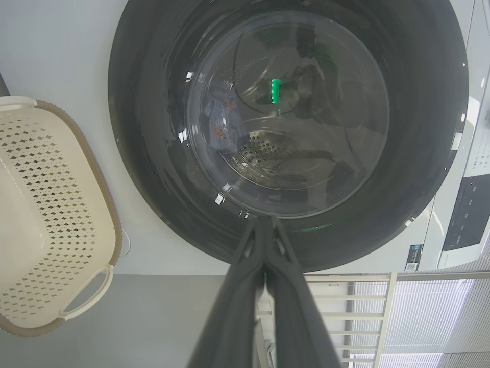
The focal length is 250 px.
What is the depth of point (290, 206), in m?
0.43
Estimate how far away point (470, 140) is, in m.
0.37
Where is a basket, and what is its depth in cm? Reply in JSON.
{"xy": [34, 230], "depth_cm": 44.1}
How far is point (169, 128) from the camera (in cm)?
36.1
